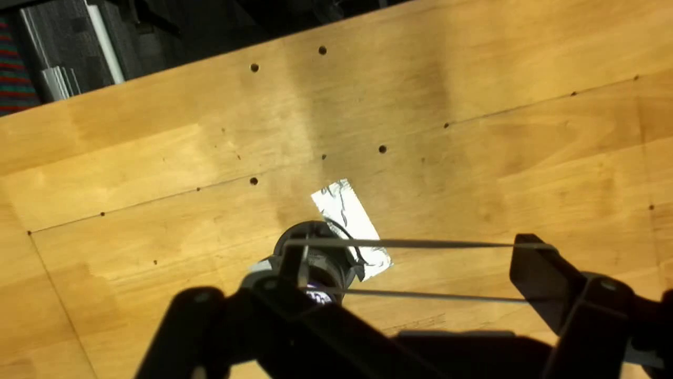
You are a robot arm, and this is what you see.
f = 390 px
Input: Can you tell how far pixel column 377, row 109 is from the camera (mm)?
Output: 443 mm
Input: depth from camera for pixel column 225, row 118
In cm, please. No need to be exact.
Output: 45 cm
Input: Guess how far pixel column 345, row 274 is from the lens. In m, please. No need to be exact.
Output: 0.46 m
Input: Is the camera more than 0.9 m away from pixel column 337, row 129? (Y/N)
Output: N
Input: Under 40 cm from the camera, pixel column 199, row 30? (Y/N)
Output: N
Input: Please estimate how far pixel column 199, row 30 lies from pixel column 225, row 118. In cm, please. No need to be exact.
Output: 79 cm
